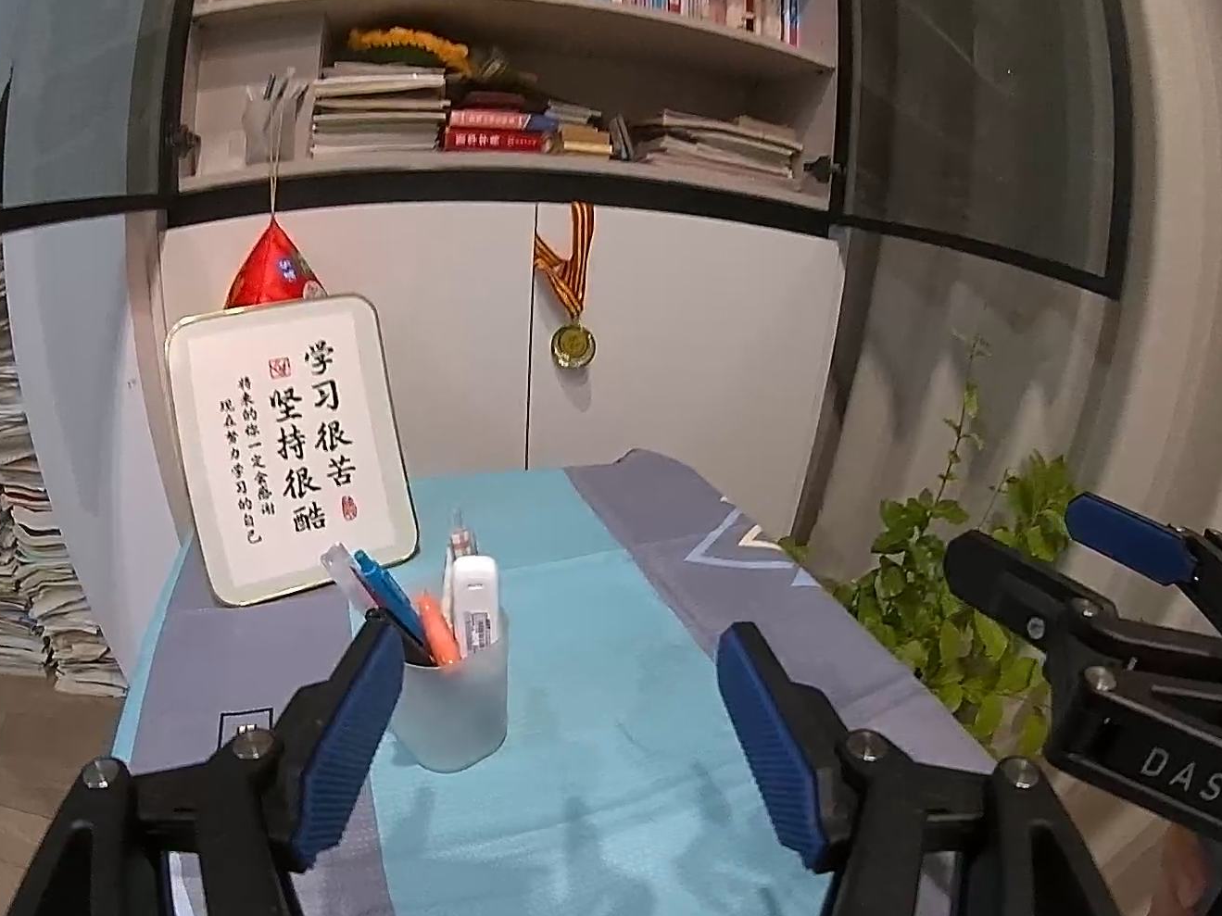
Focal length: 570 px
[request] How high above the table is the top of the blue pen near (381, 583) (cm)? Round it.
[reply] 12 cm
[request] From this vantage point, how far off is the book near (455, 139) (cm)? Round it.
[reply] 64 cm
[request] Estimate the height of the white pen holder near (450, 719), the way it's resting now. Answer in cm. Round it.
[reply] 8 cm
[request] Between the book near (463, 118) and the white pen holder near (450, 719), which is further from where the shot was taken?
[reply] The book
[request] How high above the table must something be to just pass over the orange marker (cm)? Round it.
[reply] 9 cm
